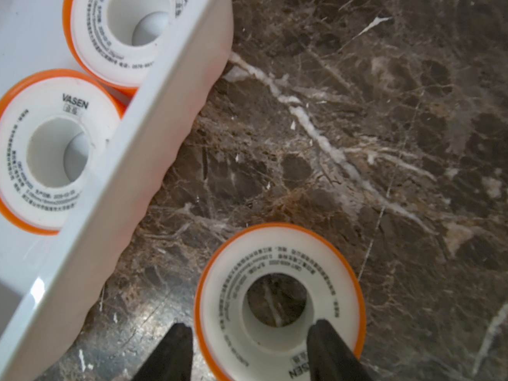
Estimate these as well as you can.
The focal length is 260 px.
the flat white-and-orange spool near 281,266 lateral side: right
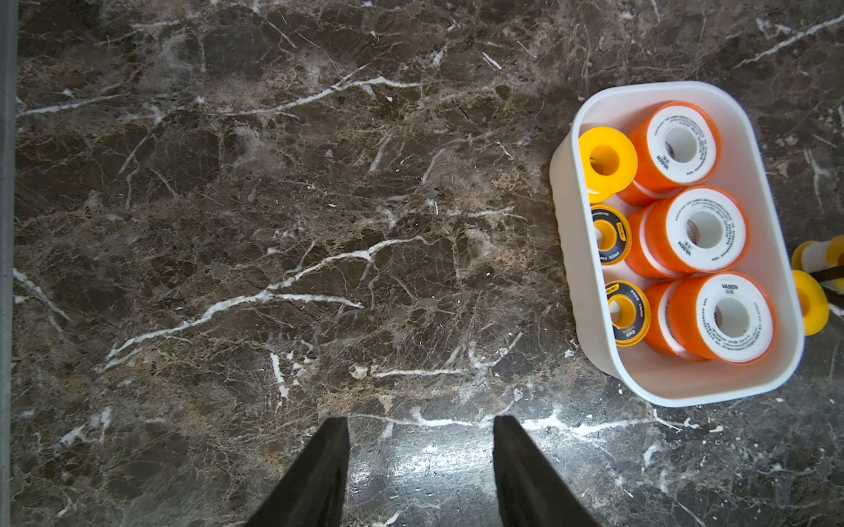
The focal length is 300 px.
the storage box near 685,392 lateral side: right
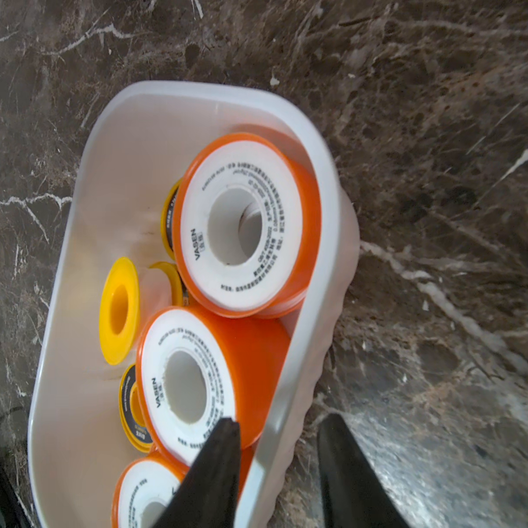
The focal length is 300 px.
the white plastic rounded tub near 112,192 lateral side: left
